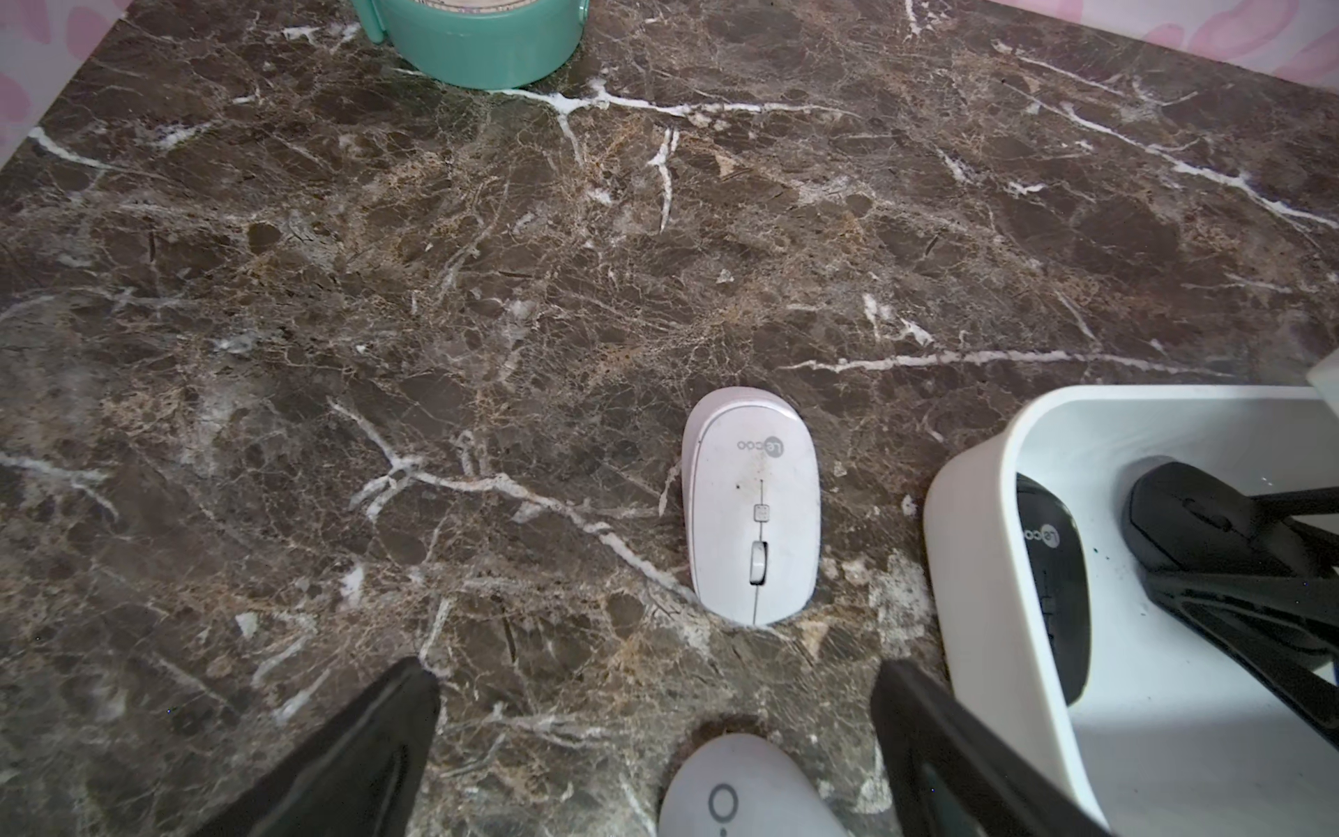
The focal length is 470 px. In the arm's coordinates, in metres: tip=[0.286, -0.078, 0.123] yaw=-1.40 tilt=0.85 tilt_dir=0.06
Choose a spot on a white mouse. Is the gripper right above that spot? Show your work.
White mouse: at (753, 508)
Going straight down, the gripper lands at: (622, 645)
Gap right in the picture ~ 0.051 m
Gap up in the picture ~ 0.049 m
Picture right, in the arm's axes = (cos(yaw), sin(yaw)) = (cos(-1.40), sin(-1.40)) = (0.170, -0.985)
Picture up, in the arm's axes = (-sin(yaw), cos(yaw)) = (0.985, 0.170)
Move = gap right * picture right + gap up * picture up = 0.051 * (0.170, -0.985) + 0.049 * (0.985, 0.170) = (0.057, -0.042) m
New position = tip + move = (0.286, -0.078) + (0.057, -0.042) = (0.343, -0.120) m
Length of the move = sqrt(0.057**2 + (-0.042)**2) = 0.071 m
Lined up (within 0.02 m)? 0.071 >= 0.02, so no
